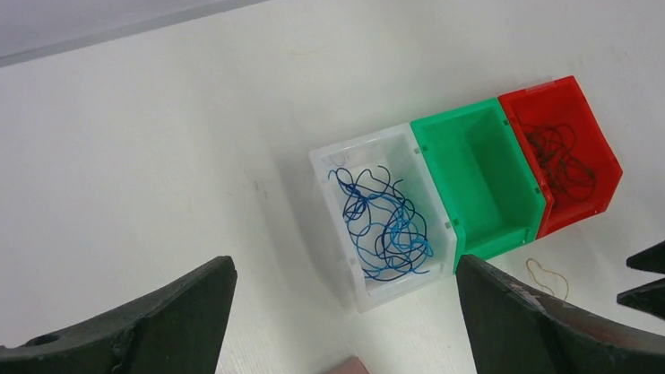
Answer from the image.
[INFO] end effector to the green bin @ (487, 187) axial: 27.7 cm
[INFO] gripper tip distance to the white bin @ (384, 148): 32.6 cm
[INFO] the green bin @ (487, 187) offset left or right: right by 19.0 cm
